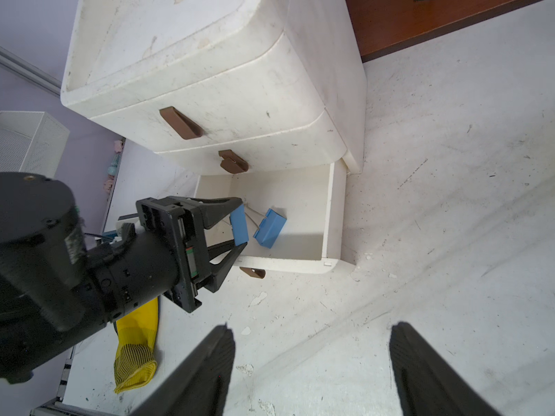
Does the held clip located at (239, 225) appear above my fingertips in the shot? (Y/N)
Y.
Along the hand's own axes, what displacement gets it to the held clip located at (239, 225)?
Left by 9.1 centimetres; down by 6.7 centimetres; forward by 19.1 centimetres.
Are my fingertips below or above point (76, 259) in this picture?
Below.
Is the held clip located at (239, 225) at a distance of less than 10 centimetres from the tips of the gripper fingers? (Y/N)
N.
